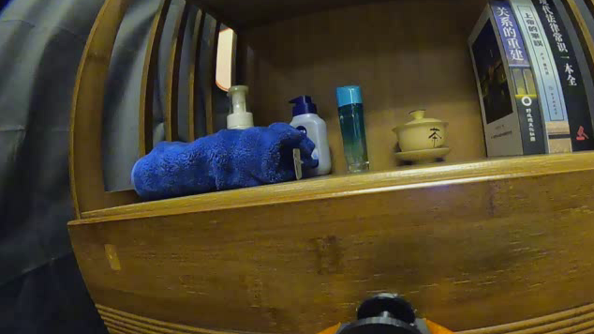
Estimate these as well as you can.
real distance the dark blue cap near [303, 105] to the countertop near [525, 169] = 392 millimeters
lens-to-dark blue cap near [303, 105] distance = 485 millimeters
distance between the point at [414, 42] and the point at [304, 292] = 518 millimeters
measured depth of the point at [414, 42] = 492 millimeters
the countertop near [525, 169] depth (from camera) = 125 millimeters
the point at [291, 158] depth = 311 millimeters
